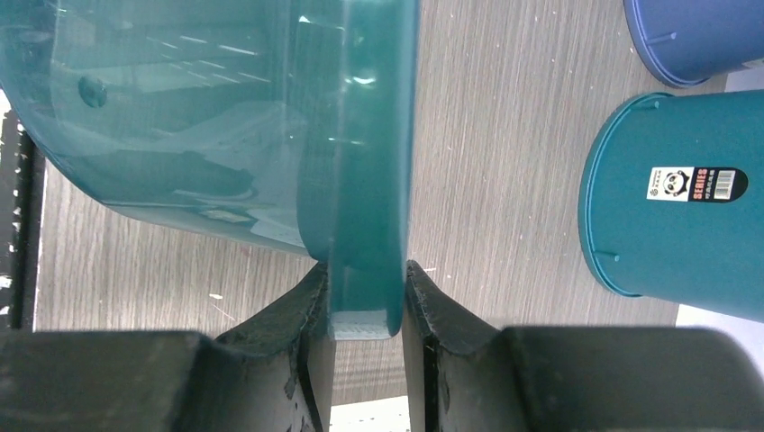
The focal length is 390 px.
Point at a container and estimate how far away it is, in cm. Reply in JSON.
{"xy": [672, 195], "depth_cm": 34.4}
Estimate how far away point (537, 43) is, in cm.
36.0
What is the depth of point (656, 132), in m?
0.370
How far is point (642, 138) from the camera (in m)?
0.378
